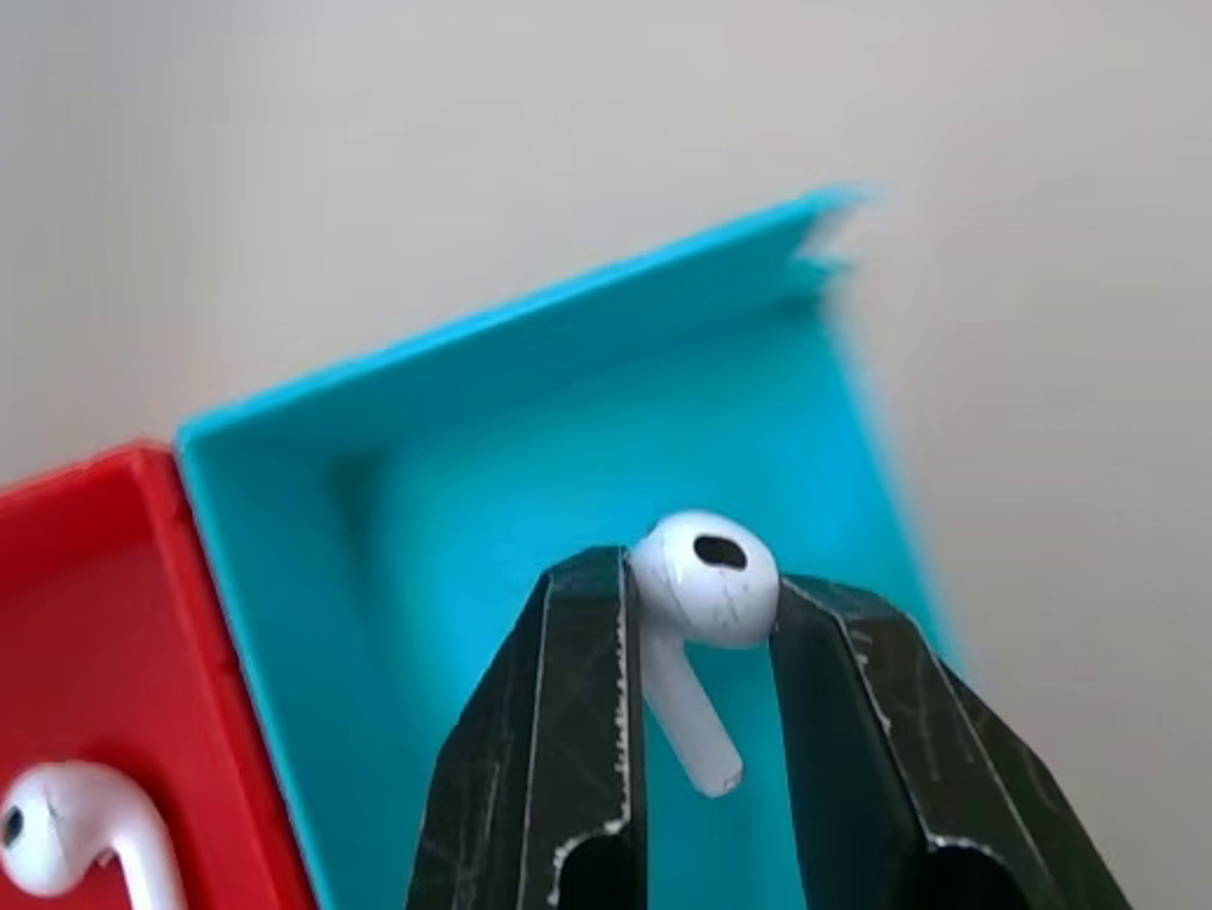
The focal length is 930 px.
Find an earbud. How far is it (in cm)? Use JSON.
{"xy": [71, 817], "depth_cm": 11.0}
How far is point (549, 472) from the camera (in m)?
0.12
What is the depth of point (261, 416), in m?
0.09
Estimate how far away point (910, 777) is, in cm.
6.5
